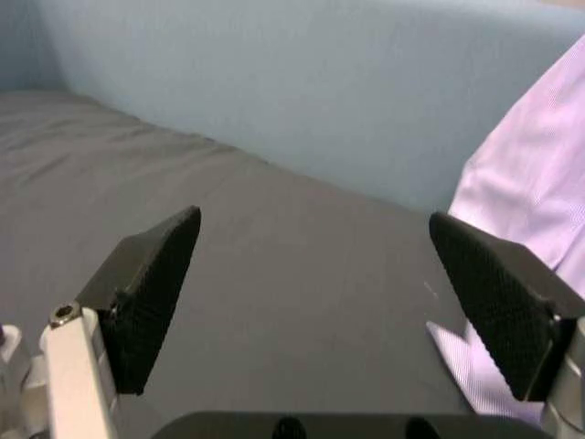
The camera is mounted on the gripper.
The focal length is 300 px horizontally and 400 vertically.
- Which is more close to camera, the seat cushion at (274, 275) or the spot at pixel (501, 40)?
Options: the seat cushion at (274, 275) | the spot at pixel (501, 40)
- the seat cushion at (274, 275)
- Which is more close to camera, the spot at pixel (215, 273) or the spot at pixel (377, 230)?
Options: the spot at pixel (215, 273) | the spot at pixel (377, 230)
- the spot at pixel (215, 273)
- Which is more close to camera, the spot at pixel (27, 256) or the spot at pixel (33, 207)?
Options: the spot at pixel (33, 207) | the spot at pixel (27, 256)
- the spot at pixel (27, 256)
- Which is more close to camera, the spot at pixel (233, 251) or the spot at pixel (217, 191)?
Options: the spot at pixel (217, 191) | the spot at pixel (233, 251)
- the spot at pixel (233, 251)
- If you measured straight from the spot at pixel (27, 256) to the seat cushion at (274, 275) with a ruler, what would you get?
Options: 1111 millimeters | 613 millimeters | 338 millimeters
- 338 millimeters
